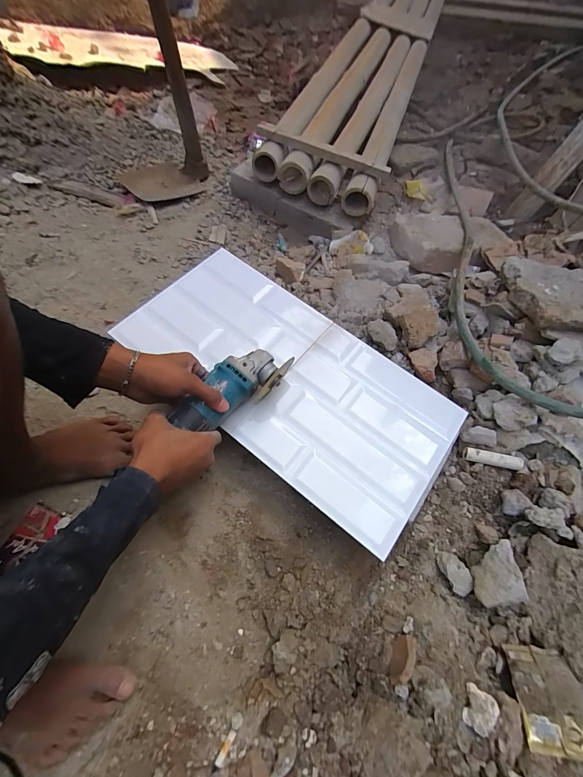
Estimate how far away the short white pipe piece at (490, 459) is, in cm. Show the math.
Endpoints: (463, 453), (524, 466)
Real size ≈ 11.0 cm
Size in the image = sqrt((524 - 463)^2 + (466 - 453)^2) = 62 px
Focal length ≈ 330 px
Depth = focal length * real size / size in the image = 330 * 11.0 / 62 = 58.5 cm
